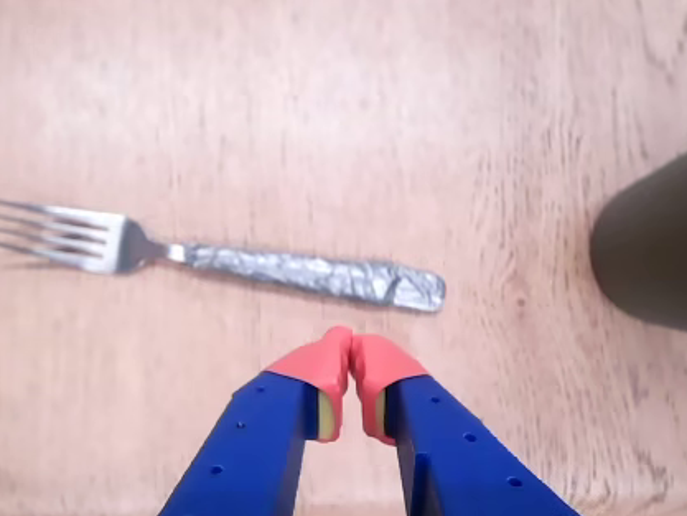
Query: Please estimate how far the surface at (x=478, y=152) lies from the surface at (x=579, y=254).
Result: I get 4.3 cm.
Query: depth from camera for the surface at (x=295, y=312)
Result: About 30.7 cm from the camera.
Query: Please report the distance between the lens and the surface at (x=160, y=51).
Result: It's 30.4 cm away.
